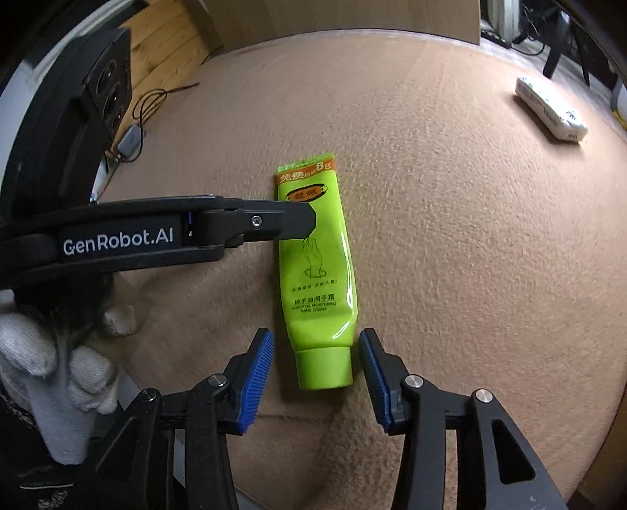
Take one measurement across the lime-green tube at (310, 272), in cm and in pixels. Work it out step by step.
Actual size: about 4.0 cm
Edges: (279, 276), (352, 268)
Apparent size = sqrt((352 - 279)^2 + (276 - 268)^2) = 73 px
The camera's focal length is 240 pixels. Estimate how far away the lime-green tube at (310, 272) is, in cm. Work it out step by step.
Distance = focal length * actual size / apparent size = 240 * 4.0 / 73 = 13.2 cm
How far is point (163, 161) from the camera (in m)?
0.258
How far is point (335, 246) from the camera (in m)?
0.129
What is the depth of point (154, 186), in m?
0.244
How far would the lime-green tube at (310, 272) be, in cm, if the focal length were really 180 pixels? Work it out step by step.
Distance = focal length * actual size / apparent size = 180 * 4.0 / 73 = 9.9 cm
